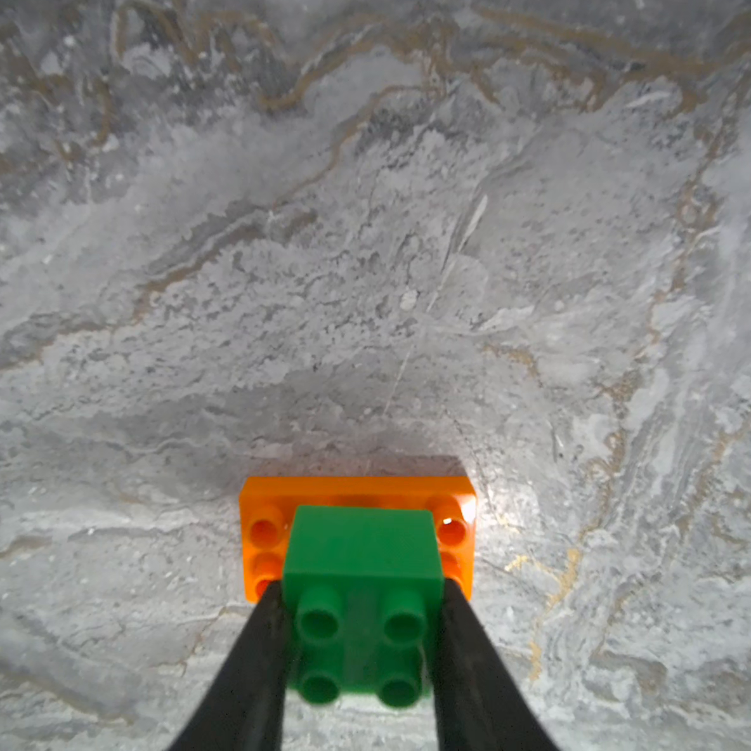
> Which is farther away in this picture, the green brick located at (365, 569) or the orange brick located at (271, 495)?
Given the green brick located at (365, 569) and the orange brick located at (271, 495), the farther one from the lens is the orange brick.
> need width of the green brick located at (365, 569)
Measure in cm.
For the green brick located at (365, 569), the width is 3.0 cm.
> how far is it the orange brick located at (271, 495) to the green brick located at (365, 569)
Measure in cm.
A straight line from the orange brick located at (271, 495) to the green brick located at (365, 569) would be 3.9 cm long.
